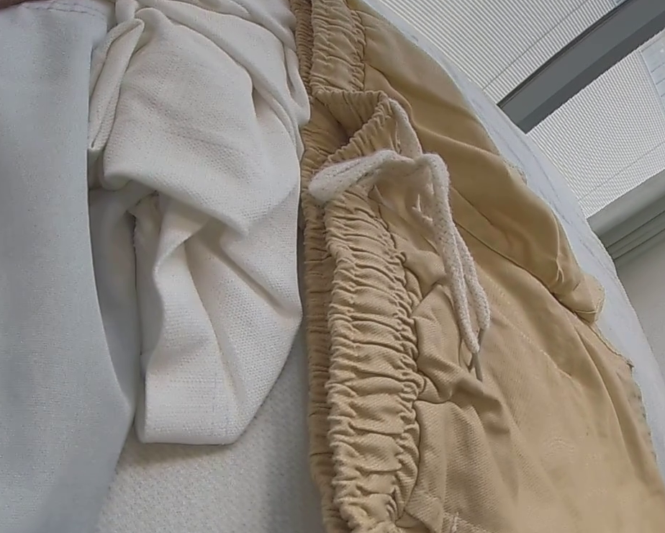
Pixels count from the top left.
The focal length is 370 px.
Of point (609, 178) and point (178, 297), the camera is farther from point (609, 178).
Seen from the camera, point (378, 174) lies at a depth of 14.2 centimeters.
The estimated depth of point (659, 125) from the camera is 127.0 centimeters.
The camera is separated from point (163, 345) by 7.6 centimeters.
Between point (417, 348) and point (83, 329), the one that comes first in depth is point (83, 329).
